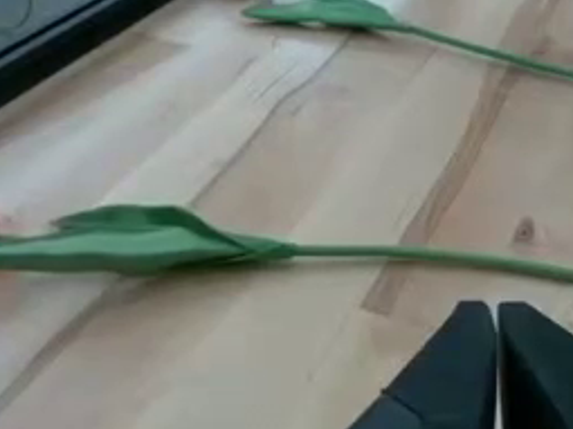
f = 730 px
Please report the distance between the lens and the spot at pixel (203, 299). 289 mm
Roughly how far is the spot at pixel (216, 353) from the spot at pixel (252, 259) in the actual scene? 47 mm
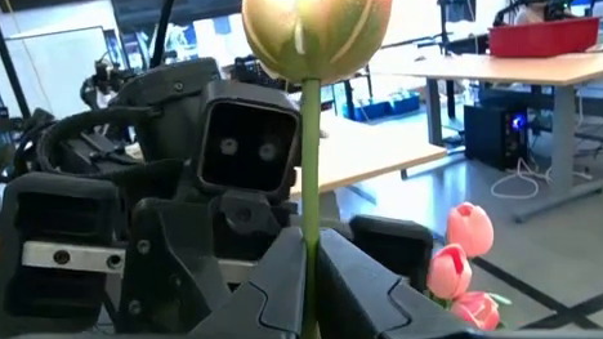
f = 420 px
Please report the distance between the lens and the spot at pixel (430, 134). 3741 mm
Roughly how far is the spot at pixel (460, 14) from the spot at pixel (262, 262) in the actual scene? 4185 mm
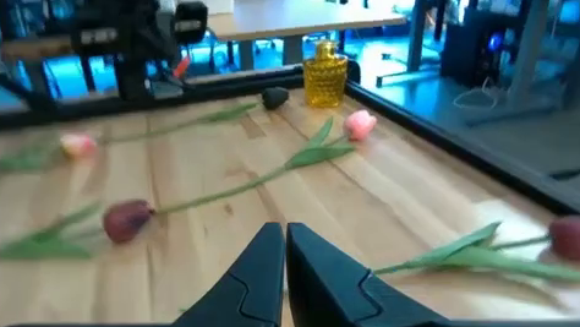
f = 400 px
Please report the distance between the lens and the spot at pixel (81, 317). 276 mm
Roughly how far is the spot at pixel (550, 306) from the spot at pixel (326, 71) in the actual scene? 463 mm
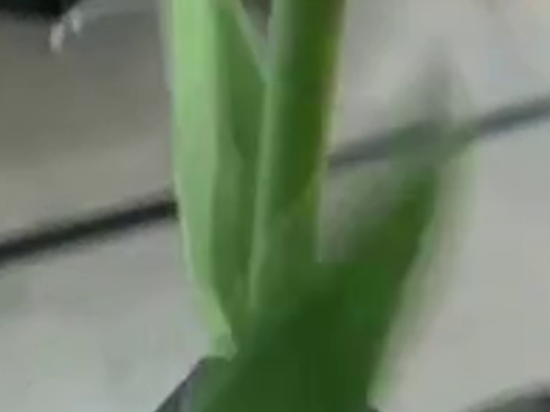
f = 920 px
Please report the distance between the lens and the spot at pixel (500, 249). 1700 mm
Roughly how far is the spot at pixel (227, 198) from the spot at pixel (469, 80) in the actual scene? 2064 mm
